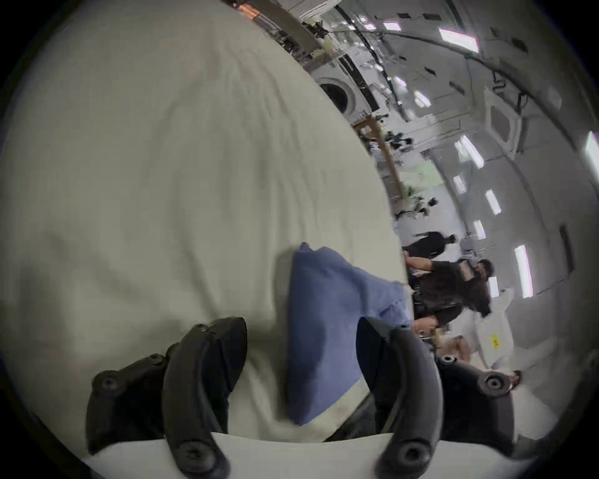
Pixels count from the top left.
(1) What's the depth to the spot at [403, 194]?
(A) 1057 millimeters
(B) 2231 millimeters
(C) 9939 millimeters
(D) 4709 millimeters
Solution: (B)
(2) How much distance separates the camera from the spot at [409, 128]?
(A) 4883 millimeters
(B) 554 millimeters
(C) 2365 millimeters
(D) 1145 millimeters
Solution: (A)
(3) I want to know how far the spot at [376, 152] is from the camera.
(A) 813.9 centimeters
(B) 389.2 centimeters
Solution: (B)
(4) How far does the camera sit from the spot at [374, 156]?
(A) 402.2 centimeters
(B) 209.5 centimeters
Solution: (A)
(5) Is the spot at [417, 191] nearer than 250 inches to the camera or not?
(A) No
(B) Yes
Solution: (B)
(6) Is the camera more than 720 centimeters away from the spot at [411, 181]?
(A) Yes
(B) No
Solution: (B)
